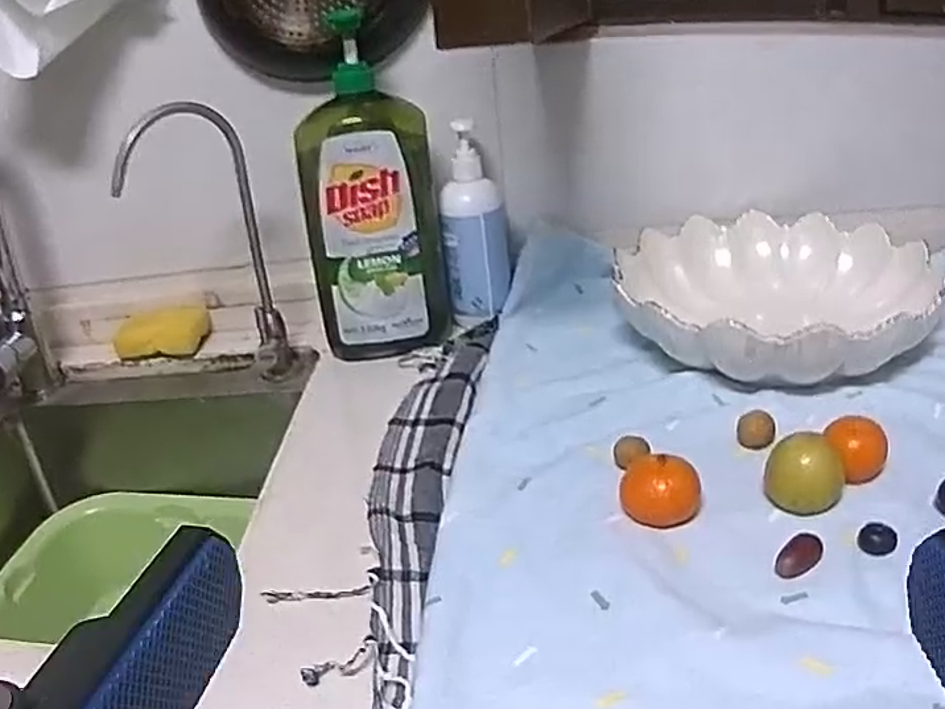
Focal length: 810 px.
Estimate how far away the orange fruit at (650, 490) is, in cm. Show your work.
True size ≈ 4.6 cm
Opposite edges: (619, 490), (700, 490)
Size in the image = 700 - 619 = 81 px
Distance from the camera = focal length * true size / size in the image = 810 * 4.6 / 81 = 46.0 cm
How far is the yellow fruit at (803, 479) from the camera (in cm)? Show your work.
True size ≈ 4.8 cm
Opposite edges: (797, 514), (813, 434)
Size in the image = sqrt((813 - 797)^2 + (514 - 434)^2) = 82 px
Distance from the camera = focal length * true size / size in the image = 810 * 4.8 / 82 = 47.4 cm
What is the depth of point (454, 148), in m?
0.75
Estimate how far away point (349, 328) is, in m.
0.68
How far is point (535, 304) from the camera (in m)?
0.76
